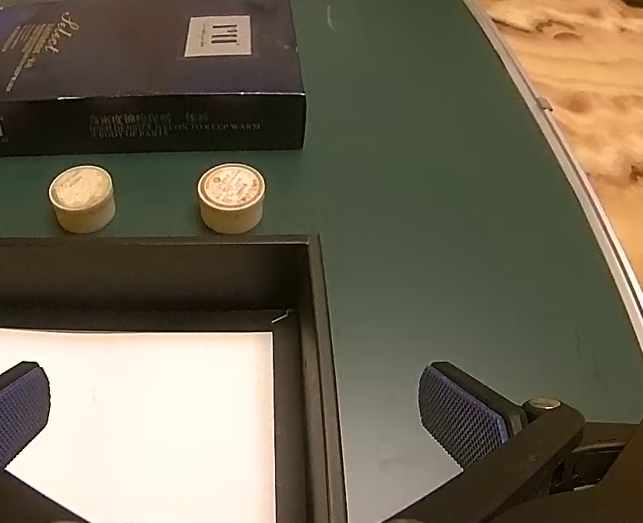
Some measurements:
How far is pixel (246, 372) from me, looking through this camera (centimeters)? Around 29.1 centimeters
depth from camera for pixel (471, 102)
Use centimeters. Around 47.0 centimeters
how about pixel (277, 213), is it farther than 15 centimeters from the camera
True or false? True
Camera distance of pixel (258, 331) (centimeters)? Around 30.7 centimeters
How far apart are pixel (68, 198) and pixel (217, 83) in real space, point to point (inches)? Around 5.0 inches
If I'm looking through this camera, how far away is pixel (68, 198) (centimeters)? Around 32.7 centimeters
